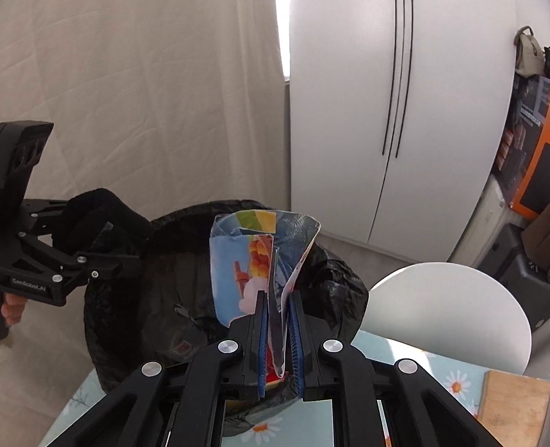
Relative to pixel column 246, row 299, pixel column 162, row 48 is further back by 0.31 m.
The camera is separated from pixel column 84, row 98 by 0.33 m.
In this image, the depth of pixel column 452, row 228 is roughly 1.03 m.
In this image, the depth of pixel column 307, row 277 is roughly 0.22 m.
